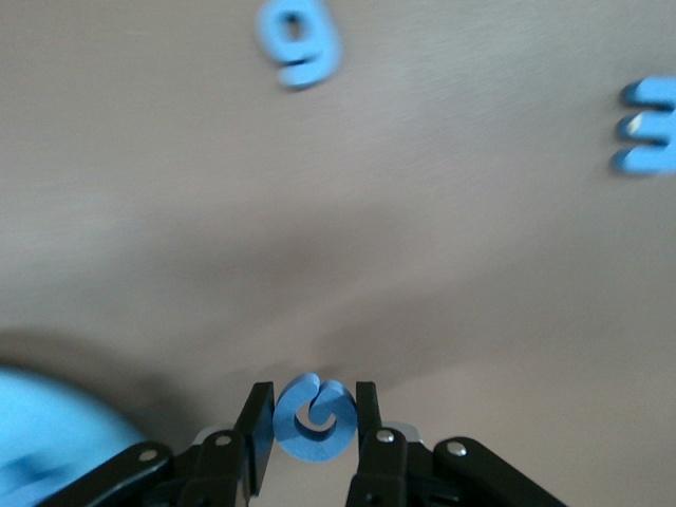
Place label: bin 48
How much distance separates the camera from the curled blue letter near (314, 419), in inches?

5.8 in

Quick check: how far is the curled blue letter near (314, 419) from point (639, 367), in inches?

6.4 in

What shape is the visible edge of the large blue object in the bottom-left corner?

Its visible edge is curved, like part of a circle.

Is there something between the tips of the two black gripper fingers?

Yes, there is.

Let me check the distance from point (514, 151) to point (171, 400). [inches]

7.6 in

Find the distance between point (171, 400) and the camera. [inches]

7.6 in

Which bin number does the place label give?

Bin 48

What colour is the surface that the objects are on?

Grey

